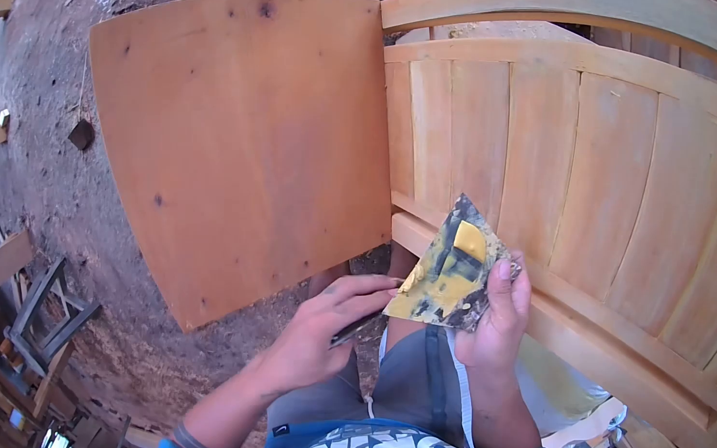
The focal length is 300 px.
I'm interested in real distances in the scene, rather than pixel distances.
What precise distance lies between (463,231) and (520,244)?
0.12 m

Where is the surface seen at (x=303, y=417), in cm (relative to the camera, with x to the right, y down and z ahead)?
(-8.7, 30.6, 39.3)

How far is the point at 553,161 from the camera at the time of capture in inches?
9.16

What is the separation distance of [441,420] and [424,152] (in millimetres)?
413

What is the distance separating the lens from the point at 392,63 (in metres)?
0.38

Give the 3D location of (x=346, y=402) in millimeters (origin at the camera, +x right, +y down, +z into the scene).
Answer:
(-20, 300, 436)

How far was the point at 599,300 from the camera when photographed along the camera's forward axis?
215 mm

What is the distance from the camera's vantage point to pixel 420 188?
0.42m

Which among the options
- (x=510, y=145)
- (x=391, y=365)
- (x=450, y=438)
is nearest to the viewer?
(x=510, y=145)

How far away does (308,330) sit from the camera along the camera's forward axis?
240 mm

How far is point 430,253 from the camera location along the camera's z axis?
0.22m

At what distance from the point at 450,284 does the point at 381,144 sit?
27.7 cm

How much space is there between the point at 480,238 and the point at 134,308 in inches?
59.87

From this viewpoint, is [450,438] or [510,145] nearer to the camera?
[510,145]

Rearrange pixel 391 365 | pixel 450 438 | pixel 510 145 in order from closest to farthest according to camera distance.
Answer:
pixel 510 145, pixel 450 438, pixel 391 365

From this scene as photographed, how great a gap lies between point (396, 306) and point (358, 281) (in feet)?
0.17

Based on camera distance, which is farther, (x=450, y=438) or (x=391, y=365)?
(x=391, y=365)

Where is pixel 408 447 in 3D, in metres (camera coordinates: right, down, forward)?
(0.048, 0.209, 0.219)

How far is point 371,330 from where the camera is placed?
127.6 centimetres

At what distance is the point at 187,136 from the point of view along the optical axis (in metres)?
0.29

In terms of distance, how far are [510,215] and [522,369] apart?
22.14 inches

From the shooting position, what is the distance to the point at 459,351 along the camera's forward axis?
0.835 feet
